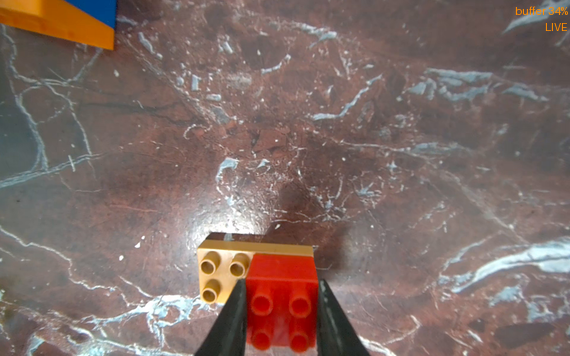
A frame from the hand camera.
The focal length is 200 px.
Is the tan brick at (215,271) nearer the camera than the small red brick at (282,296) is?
no
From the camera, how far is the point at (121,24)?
103 mm
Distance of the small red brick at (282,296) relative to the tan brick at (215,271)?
44 mm
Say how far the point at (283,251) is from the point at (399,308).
77 mm
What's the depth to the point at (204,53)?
102 mm
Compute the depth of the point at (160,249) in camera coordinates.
124 mm
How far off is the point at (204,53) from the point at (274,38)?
36 mm
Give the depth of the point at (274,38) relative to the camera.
98 mm
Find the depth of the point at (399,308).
116 mm
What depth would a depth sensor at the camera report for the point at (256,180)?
111 mm
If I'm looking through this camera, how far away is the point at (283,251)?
106 mm
